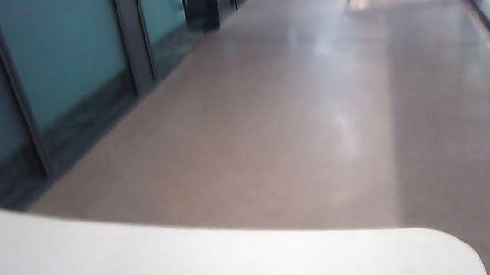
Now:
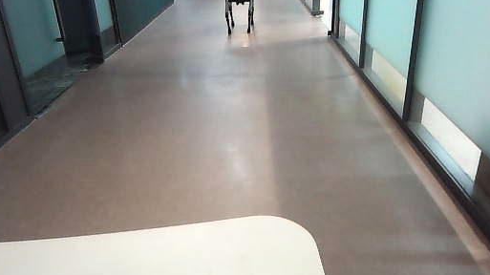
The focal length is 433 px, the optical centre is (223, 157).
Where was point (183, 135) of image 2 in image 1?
[298, 105]
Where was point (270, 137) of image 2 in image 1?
[391, 110]
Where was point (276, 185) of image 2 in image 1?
[396, 164]
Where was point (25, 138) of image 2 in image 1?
[150, 103]
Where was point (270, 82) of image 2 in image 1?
[393, 49]
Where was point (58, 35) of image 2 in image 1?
[181, 2]
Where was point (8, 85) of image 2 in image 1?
[137, 53]
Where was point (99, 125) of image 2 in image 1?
[216, 92]
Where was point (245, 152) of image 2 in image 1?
[362, 126]
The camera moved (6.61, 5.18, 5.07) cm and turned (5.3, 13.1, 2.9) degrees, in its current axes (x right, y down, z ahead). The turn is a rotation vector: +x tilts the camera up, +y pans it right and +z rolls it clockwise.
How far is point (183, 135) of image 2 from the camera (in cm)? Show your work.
In image 1: (298, 105)
Lens distortion: small
With the camera's turn undone = (298, 105) rotated by (-5.3, -13.1, -2.9) degrees = (196, 145)
Parallax in x = 196 − 183 = 13 px
Pixels from centre = 196 − 223 = -27 px
Depth = (focal length × move right − pixels from centre × move ahead) / parallax = (433 × 6.61 − (-27) × 5.07) / 13 = (2862.13 − (-136.89)) / 13 = 2999.02 / 13 = 230.7 cm
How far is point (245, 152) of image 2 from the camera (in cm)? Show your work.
In image 1: (362, 126)
Lens distortion: small
With the camera's turn undone = (362, 126) rotated by (-5.3, -13.1, -2.9) degrees = (258, 163)
Parallax in x = 258 − 245 = 13 px
Pixels from centre = 258 − 223 = 35 px
Depth = (focal length × move right − pixels from centre × move ahead) / parallax = (433 × 6.61 − 35 × 5.07) / 13 = (2862.13 − 177.45) / 13 = 2684.68 / 13 = 206.5 cm
